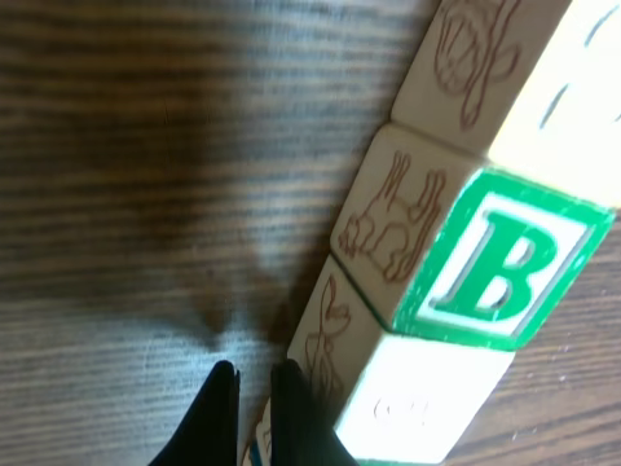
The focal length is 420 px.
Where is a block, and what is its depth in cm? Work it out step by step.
Pixel: (463, 245)
Endpoints: (429, 337), (495, 167)
Size in pixels = sqrt((495 - 429)^2 + (337 - 167)^2) = 182 px
True size: about 3.0 cm
Distance = focal length * true size / size in pixels = 420 * 3.0 / 182 = 6.9 cm
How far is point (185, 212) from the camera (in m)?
0.087
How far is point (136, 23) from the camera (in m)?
0.071
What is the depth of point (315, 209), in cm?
9.1
